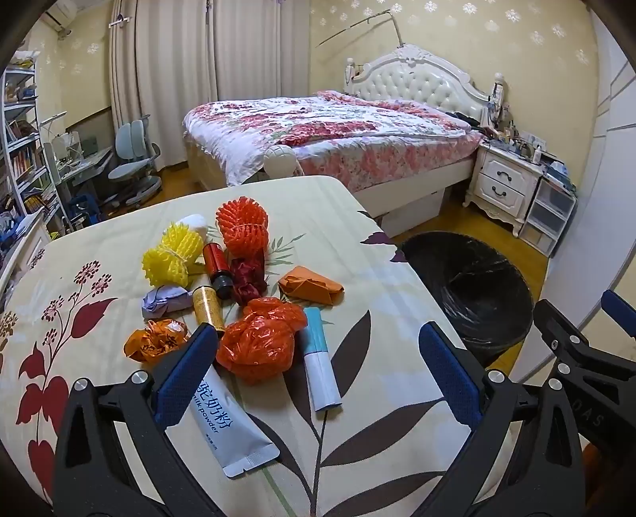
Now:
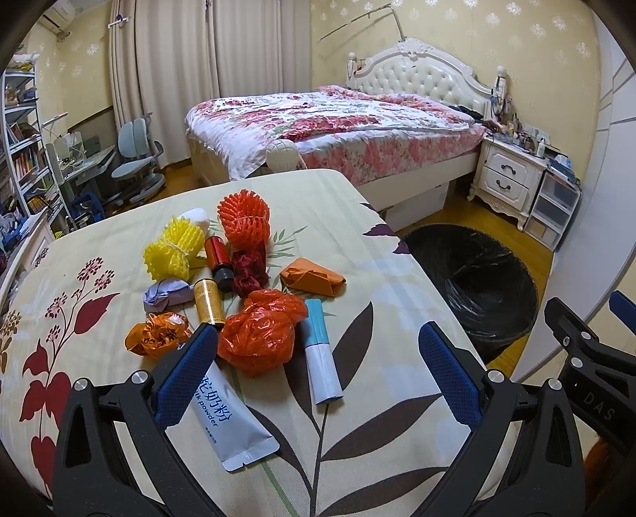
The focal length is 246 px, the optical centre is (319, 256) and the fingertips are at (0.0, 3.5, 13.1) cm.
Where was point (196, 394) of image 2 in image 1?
[196, 399]
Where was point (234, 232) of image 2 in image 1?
[233, 240]
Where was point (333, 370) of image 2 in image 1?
[332, 378]
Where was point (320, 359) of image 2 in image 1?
[320, 367]
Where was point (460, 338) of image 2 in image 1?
[458, 341]
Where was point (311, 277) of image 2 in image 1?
[309, 286]
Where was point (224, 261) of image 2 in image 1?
[223, 268]
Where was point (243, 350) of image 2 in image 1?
[244, 359]
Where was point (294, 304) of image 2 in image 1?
[294, 313]
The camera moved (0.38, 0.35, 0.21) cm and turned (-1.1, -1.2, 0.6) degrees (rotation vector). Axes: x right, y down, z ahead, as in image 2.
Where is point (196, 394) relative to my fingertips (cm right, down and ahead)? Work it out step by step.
In image 1: (196, 399)
Lens distortion: too large to triangulate
Estimated depth ≈ 13.1 cm
Right of the camera ≈ -8.2 cm
Down from the camera ≈ 9.2 cm
From the fingertips = (right, down, depth) - fingertips = (-8.2, 9.2, 13.1) - (0.0, 3.5, 13.1) = (-8.2, 5.7, 0.0) cm
Between the fingers? no
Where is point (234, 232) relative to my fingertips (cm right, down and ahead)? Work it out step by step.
In image 1: (233, 240)
Lens distortion: small
Without the rotation = (233, 240) rotated by (1.1, 1.2, -0.6) degrees = (238, 236)
Disparity in x = 238 - 234 = 4 px, too small to triangulate
Estimated depth ≈ 23.4 cm
Right of the camera ≈ -8.4 cm
Down from the camera ≈ -2.4 cm
From the fingertips = (right, down, depth) - fingertips = (-8.4, -2.4, 23.4) - (0.0, 3.5, 13.1) = (-8.4, -5.9, 10.3) cm
Between the fingers? no
